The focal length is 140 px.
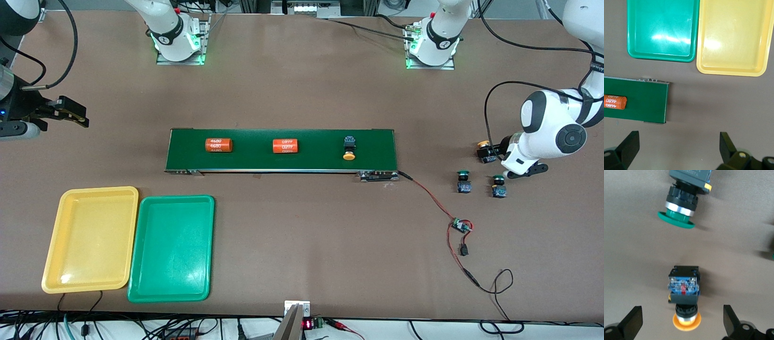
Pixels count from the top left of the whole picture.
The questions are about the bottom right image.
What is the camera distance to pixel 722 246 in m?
0.161

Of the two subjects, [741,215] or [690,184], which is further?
[741,215]

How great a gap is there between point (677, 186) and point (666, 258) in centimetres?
8.8

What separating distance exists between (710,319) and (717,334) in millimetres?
33

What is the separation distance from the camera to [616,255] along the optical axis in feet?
0.607

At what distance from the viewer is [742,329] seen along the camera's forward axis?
100mm

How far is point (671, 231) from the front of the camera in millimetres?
163

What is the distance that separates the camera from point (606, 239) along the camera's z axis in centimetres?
17.8

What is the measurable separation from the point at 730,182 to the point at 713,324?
19.5 cm

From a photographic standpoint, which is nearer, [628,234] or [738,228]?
[738,228]

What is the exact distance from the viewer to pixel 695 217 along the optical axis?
15.3 cm

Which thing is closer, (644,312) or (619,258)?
(619,258)

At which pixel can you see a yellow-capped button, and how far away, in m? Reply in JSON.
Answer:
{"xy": [683, 288], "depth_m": 0.159}

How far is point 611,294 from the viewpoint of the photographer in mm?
214

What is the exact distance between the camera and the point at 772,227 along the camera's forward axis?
0.145 meters

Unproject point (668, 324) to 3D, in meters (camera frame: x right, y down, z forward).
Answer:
(-0.033, 0.113, 0.223)

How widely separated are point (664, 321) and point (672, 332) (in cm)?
2.8

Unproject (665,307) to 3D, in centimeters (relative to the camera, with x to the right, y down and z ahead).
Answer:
(-3.6, 8.2, 21.1)
